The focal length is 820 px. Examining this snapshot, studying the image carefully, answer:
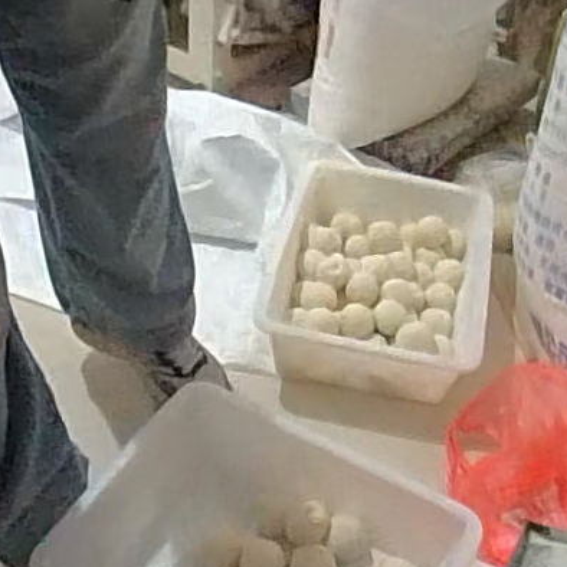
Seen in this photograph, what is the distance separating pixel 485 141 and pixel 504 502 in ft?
2.754

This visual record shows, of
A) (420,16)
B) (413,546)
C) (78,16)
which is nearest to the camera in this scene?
(78,16)

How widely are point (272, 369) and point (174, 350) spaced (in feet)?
0.671

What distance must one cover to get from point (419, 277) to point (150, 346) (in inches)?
18.73

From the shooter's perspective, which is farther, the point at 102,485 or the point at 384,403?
the point at 384,403

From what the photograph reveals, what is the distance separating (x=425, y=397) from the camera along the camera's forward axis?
45.49 inches

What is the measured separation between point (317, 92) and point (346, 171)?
0.142 metres

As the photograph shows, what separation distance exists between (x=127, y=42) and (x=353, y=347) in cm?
60.3

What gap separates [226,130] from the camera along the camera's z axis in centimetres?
137.4

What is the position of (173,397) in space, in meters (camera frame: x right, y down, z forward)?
(-0.144, 0.152, 1.090)

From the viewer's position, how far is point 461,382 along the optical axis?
3.879 feet

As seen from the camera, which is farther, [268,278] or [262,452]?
[268,278]

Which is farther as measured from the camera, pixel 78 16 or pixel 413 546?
pixel 413 546

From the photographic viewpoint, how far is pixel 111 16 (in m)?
0.718

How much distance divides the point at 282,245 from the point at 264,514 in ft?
1.364

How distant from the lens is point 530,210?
47.13 inches

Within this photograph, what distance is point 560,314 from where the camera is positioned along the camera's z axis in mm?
1194

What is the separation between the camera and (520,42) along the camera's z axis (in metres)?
1.773

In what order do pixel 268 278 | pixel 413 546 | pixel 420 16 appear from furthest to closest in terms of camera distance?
1. pixel 420 16
2. pixel 268 278
3. pixel 413 546

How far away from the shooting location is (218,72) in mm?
1604

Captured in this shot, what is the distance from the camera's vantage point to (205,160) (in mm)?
1376

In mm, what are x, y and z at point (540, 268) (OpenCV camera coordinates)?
(377, -22, 1183)

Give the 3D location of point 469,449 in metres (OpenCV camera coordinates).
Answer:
(0.259, 0.231, 1.113)
